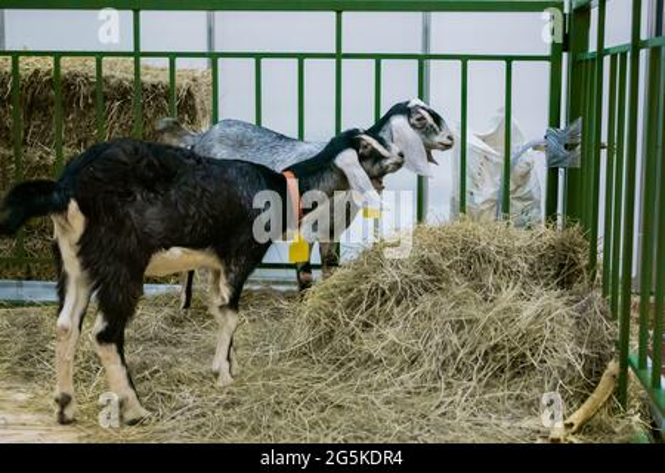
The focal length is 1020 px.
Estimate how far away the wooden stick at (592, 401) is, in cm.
351.6
